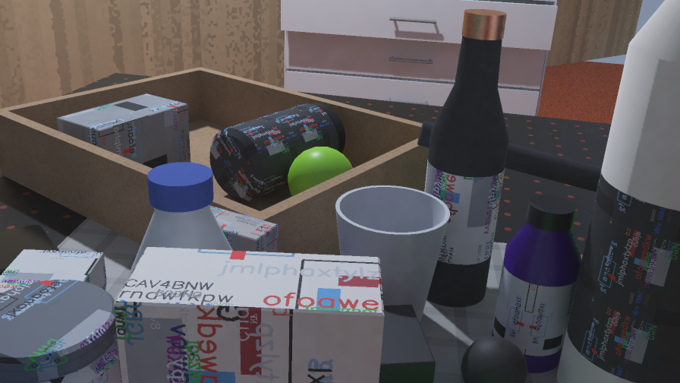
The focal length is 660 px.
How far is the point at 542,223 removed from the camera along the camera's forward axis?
43.5cm

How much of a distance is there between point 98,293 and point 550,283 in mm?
282

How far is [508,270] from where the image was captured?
45.5 centimetres

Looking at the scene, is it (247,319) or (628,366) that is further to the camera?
(628,366)

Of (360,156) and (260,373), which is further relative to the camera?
(360,156)

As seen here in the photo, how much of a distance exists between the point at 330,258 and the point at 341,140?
0.51 m

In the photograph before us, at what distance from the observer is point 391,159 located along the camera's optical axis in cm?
63.6

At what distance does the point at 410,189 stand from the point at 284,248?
11.2 centimetres

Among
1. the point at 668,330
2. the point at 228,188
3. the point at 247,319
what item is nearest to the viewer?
the point at 247,319

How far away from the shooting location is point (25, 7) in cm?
248.1

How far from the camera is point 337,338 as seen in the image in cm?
22.6

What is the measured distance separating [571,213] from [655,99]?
10.6 cm

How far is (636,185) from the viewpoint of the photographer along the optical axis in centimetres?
36.7

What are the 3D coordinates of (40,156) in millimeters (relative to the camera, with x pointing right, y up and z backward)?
(-308, 36, -678)

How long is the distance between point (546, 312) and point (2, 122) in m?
0.58

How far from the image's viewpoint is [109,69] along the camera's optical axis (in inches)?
108.13

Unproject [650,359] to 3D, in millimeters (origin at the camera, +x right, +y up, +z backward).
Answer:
(185, -100, -392)

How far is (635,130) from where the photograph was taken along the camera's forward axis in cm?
36.3

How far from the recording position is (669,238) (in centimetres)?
36.3

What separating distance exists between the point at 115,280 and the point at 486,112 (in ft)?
1.09

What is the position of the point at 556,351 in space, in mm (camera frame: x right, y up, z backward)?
(153, -113, -466)

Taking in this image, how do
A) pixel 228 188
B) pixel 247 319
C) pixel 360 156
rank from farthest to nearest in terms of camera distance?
pixel 360 156
pixel 228 188
pixel 247 319
